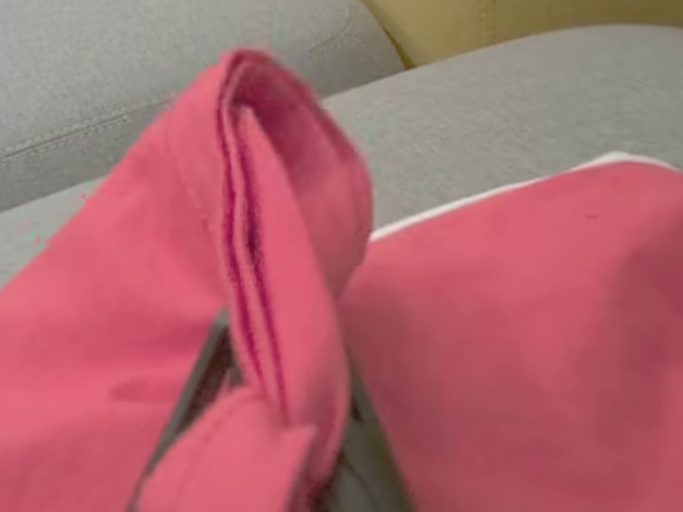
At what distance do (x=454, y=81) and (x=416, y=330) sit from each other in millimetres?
217

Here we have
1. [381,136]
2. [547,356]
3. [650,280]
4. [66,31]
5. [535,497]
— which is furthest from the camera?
[66,31]

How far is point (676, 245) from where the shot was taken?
0.568 ft

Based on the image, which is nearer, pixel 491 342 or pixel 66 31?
pixel 491 342

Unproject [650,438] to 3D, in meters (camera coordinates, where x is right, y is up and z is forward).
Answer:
(0.055, -0.033, 0.130)

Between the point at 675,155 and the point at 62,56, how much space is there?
388mm

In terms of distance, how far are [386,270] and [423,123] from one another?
0.147 meters

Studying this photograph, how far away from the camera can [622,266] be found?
16.1 centimetres

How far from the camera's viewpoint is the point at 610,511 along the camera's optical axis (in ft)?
0.382

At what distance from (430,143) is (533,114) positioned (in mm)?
47

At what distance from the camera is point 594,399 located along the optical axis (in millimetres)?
134

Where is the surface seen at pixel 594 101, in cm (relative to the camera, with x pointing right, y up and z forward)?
(10.6, 6.5, 30.4)

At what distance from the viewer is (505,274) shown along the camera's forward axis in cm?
16.5

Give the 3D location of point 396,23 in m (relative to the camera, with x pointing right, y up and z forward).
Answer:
(0.041, 0.176, 0.528)

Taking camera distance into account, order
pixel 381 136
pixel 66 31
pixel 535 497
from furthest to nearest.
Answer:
pixel 66 31, pixel 381 136, pixel 535 497

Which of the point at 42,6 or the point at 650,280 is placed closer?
the point at 650,280

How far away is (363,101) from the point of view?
342 millimetres

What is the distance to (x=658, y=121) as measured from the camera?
284mm

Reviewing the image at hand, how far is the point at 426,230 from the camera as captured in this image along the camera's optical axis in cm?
19.4

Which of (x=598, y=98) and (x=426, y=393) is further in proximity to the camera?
(x=598, y=98)

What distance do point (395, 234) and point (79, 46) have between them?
1.197 ft

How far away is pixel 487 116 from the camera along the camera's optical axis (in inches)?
11.96

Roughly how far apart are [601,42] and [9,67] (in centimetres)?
37.7
